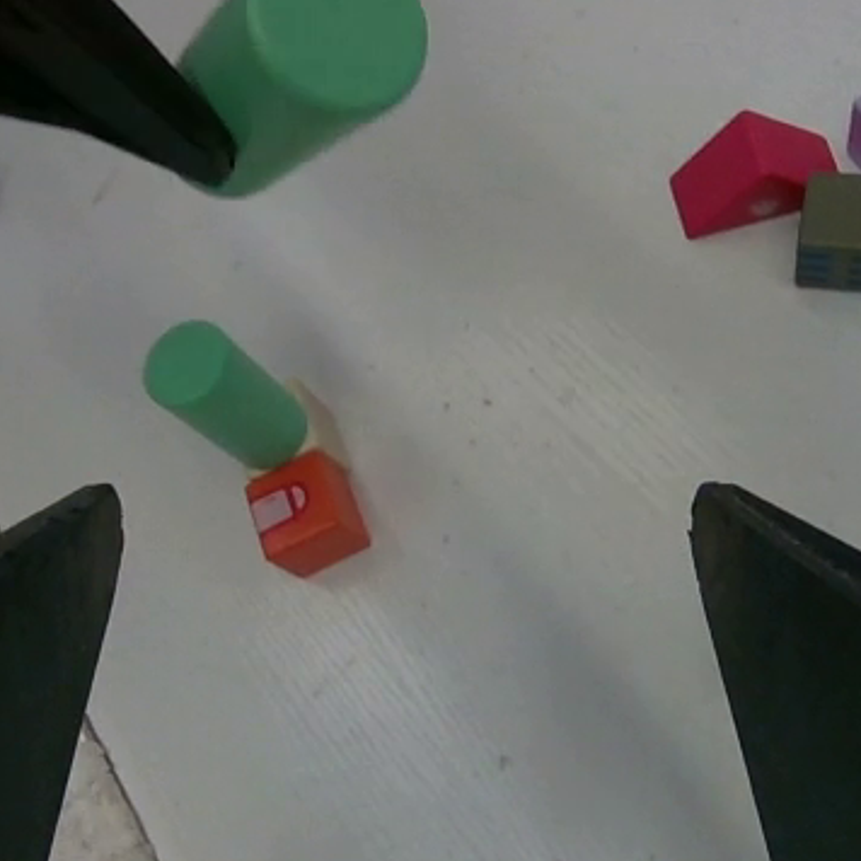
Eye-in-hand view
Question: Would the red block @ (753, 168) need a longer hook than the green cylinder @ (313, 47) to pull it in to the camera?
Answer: yes

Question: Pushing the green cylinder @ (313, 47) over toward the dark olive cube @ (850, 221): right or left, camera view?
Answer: right

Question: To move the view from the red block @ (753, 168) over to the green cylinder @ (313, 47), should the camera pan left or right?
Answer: left

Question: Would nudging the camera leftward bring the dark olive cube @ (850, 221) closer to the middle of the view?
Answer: no

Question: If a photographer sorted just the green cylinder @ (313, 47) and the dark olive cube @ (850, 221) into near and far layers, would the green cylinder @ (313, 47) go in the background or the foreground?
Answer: the foreground

